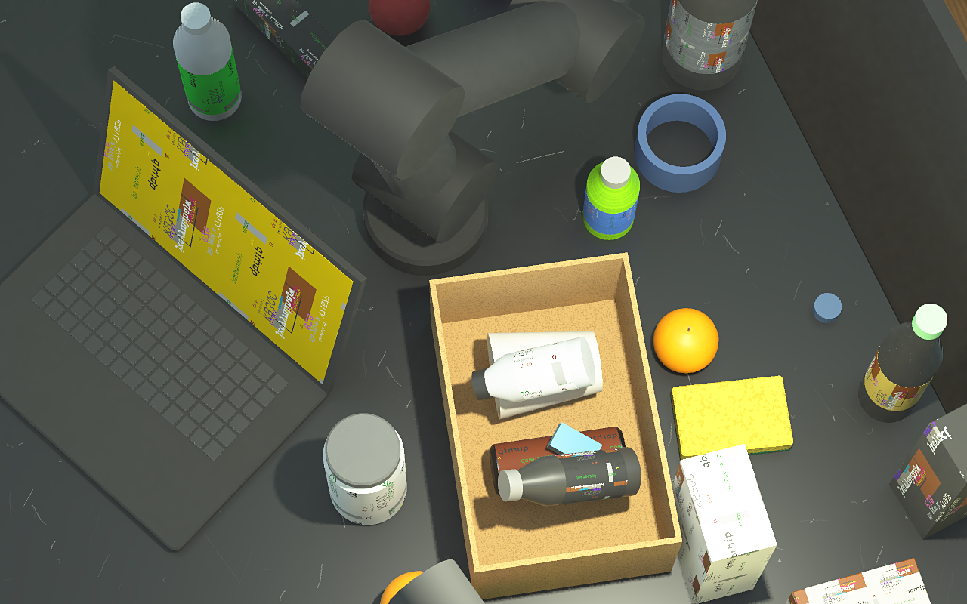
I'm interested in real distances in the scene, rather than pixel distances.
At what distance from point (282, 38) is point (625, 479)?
622mm

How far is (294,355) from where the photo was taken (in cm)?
228.0

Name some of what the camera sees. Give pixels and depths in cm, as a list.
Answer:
- sponge [732,417]: 226.4 cm
- bottle [573,478]: 213.7 cm

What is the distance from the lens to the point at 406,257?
2.310m

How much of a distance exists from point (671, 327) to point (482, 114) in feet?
1.088

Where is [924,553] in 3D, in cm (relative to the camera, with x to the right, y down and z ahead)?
(44.4, 25.4, 224.2)

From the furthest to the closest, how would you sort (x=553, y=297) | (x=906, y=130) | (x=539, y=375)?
(x=906, y=130), (x=553, y=297), (x=539, y=375)

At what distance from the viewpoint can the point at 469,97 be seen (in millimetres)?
2032

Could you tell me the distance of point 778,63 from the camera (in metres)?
2.803

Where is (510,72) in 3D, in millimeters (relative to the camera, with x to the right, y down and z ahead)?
(25, -213, 2072)

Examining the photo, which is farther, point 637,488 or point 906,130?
point 906,130

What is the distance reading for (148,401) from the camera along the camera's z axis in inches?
89.65

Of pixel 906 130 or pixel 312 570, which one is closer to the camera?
pixel 312 570

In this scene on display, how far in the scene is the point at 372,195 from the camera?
2257mm

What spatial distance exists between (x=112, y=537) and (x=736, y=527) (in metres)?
0.633

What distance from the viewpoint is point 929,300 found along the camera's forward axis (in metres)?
2.595

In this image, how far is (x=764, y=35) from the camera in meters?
2.812

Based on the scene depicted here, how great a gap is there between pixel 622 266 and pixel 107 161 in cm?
54.2
